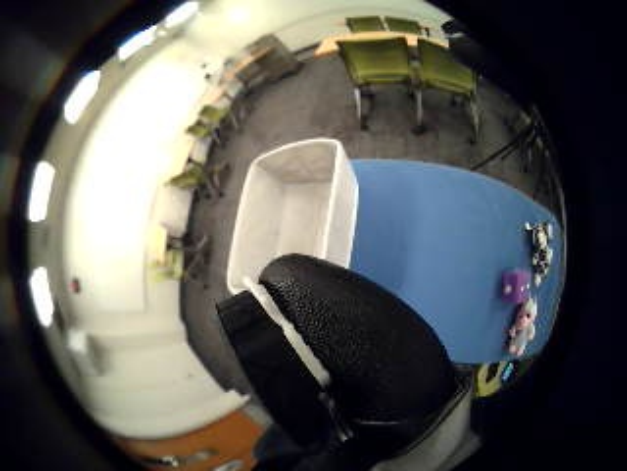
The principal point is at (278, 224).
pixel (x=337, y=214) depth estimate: 213 millimetres.
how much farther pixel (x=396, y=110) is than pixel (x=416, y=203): 579 millimetres.
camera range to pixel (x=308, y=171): 328 millimetres.
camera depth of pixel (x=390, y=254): 309 millimetres.
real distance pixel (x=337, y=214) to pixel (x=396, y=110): 1492 millimetres.
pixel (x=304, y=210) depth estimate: 363 millimetres.
